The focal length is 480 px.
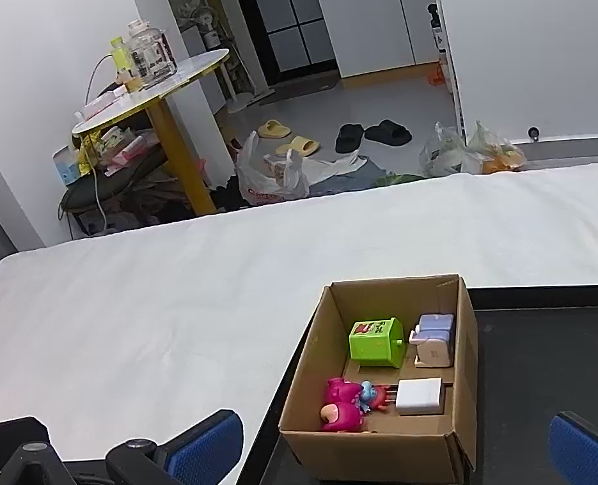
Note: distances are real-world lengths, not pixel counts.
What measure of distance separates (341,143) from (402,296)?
5.621 ft

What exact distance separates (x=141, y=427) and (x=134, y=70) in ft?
3.847

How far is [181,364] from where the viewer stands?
66.6 centimetres

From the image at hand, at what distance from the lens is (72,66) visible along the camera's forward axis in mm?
1848

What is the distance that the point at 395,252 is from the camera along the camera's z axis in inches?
27.81

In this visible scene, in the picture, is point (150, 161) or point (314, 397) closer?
point (314, 397)

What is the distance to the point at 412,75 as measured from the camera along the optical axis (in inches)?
105.85

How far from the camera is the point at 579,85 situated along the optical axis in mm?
1390

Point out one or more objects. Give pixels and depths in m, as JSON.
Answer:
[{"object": "open brown cardboard box", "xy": [380, 454], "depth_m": 0.353}, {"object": "black tray", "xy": [559, 364], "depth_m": 0.434}]

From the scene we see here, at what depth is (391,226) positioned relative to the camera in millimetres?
764

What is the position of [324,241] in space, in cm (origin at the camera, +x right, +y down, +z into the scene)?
(4.2, -0.1, 79.1)

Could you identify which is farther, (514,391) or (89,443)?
(89,443)

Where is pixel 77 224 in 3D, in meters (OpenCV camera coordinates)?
(-0.913, -0.094, 1.811)

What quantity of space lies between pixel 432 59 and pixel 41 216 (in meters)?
2.219

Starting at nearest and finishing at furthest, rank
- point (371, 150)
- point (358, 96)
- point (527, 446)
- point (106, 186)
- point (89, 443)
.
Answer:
point (527, 446)
point (89, 443)
point (106, 186)
point (371, 150)
point (358, 96)

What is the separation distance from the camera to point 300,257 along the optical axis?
2.550 feet

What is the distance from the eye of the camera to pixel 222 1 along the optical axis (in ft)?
10.444

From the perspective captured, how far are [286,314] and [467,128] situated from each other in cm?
126.0
